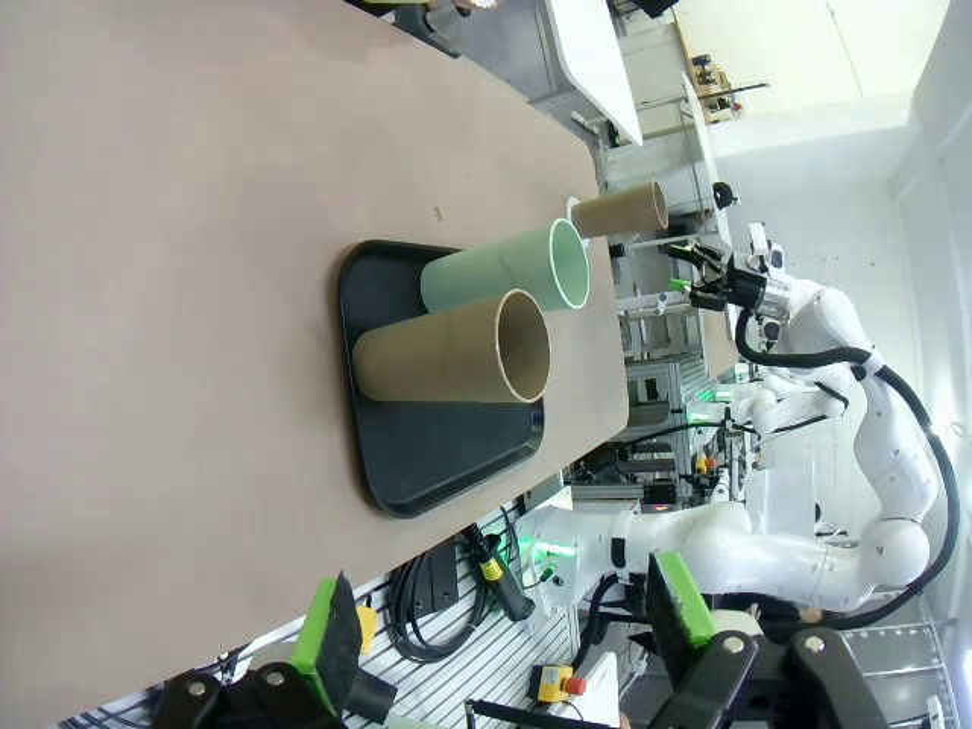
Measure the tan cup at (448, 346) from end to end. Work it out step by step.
True span ≈ 16.7 cm
Endpoints: (356, 346), (549, 346)
Apparent span = 549 - 356 = 193 px
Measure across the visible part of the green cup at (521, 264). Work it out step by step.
True span ≈ 16.7 cm
Endpoints: (425, 266), (588, 264)
Apparent span = √((588 - 425)² + (266 - 264)²) = 163 px
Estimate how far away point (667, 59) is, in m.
3.548
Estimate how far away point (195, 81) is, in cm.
35.0
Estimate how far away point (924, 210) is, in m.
2.984
